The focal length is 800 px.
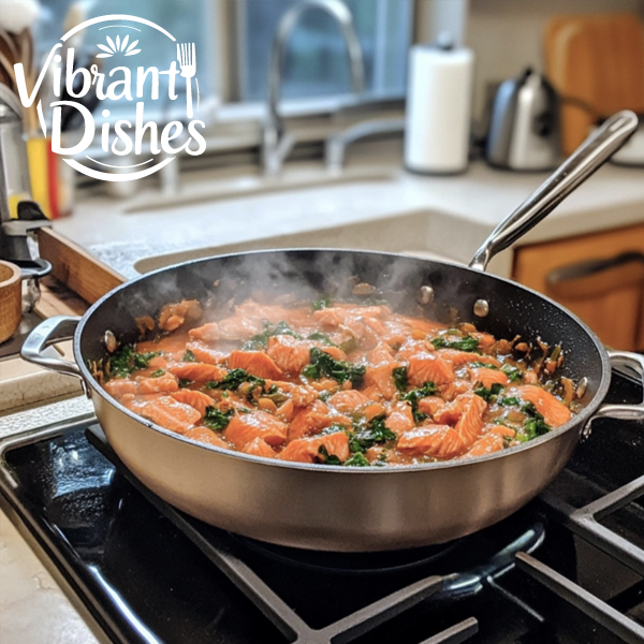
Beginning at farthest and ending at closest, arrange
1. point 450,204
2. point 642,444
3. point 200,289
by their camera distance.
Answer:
point 450,204 > point 200,289 > point 642,444

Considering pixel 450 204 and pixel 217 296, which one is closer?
pixel 217 296

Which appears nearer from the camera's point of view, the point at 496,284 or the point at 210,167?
the point at 496,284

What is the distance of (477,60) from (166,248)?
1606 mm

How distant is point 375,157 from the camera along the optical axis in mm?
2783

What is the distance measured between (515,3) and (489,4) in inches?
4.4

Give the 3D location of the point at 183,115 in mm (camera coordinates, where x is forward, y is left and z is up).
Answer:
(2418, 422, 628)

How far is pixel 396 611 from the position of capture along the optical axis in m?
0.69

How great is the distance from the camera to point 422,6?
2.76 metres

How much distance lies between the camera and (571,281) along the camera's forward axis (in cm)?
211

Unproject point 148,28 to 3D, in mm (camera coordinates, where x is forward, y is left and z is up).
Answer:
(2342, 510, 864)

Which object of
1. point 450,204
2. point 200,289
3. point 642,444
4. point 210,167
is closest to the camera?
point 642,444

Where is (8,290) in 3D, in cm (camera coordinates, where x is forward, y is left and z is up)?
(115, 46, 5)

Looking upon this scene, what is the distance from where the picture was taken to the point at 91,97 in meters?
2.00

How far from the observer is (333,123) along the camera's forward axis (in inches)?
107

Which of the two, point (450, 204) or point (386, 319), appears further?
point (450, 204)

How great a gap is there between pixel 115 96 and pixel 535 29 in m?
1.50

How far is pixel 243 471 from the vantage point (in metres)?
0.68

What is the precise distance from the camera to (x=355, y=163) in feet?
8.83

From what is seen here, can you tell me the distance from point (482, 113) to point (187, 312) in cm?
197

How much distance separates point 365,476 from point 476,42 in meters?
2.40

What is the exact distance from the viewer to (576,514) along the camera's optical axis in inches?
31.9

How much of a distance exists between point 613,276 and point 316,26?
132 centimetres
